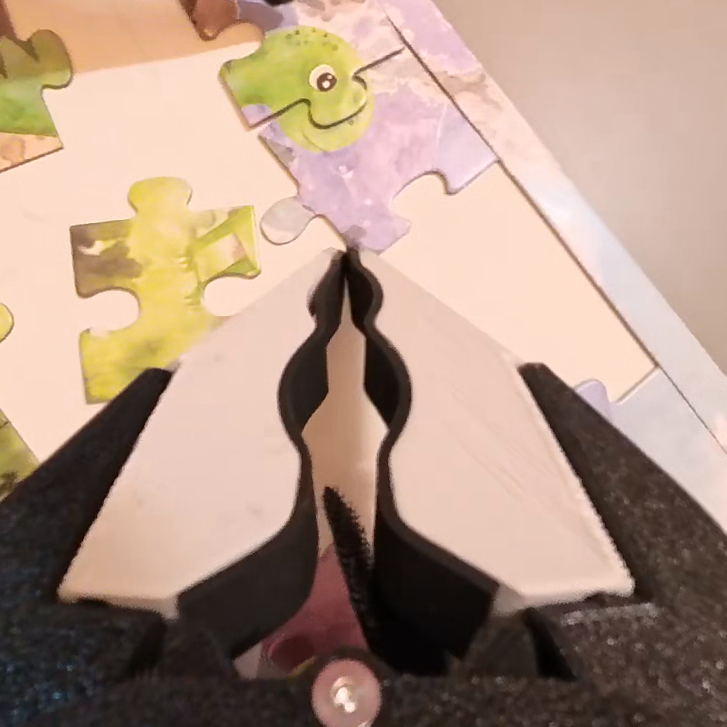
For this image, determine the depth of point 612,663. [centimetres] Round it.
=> I'd estimate 6 cm.
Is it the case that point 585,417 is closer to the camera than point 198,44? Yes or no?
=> Yes
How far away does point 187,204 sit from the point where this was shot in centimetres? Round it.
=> The camera is 15 cm from point 187,204.
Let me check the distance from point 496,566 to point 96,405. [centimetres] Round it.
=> Roughly 12 cm.
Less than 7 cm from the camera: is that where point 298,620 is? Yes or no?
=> No
